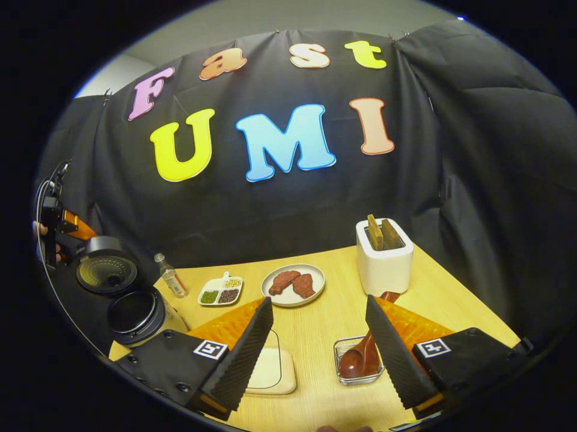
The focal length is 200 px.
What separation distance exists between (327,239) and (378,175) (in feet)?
1.251

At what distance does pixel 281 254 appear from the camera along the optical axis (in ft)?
2.650

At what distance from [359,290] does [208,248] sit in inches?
25.24

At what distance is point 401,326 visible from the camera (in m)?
0.079

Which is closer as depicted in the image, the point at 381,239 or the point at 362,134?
the point at 381,239

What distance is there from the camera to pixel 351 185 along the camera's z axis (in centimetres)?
73.9

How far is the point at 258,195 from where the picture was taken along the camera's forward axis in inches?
29.14

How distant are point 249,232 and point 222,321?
2.261 ft

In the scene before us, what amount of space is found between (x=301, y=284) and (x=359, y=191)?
47.8cm

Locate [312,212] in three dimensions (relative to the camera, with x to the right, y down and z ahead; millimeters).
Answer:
(97, -15, 765)

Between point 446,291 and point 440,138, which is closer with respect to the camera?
point 446,291

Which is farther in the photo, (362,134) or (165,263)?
(362,134)

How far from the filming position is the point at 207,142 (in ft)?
2.156

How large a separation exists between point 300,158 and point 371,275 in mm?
531

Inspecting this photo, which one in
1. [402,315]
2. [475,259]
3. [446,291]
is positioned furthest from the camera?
[475,259]

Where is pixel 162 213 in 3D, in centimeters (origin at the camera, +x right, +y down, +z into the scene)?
(-58.1, -1.4, 74.0)

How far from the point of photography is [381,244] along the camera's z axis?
385 millimetres

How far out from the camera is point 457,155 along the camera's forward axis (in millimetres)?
558

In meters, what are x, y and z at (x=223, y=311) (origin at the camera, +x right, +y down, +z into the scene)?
(-0.210, 0.322, 0.492)

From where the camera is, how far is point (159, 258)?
539 mm

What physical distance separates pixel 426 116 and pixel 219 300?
1205 mm

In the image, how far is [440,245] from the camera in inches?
27.44

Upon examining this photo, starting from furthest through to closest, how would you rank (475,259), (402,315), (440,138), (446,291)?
(440,138) → (475,259) → (446,291) → (402,315)
